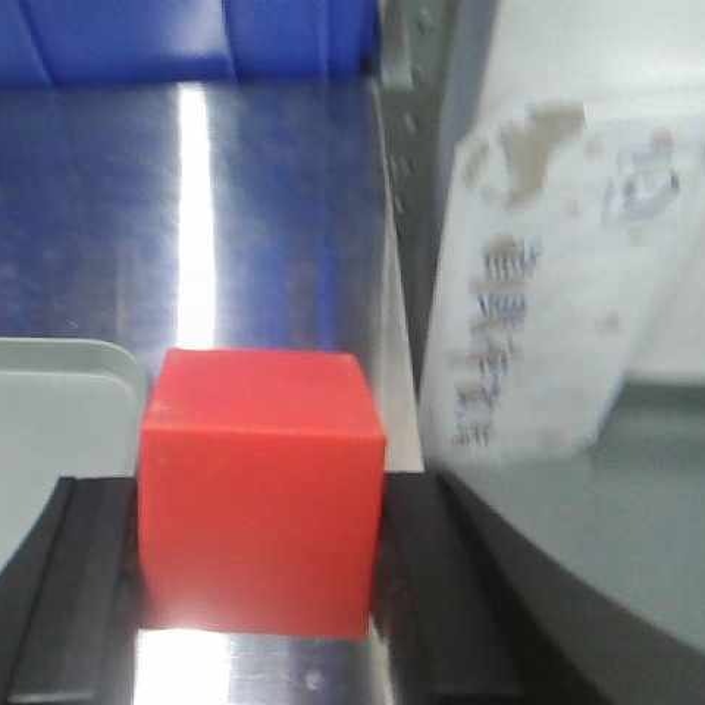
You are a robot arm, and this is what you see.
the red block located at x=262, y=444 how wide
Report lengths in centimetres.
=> 3.3 centimetres.
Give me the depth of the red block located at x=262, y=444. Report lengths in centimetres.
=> 9.8 centimetres.
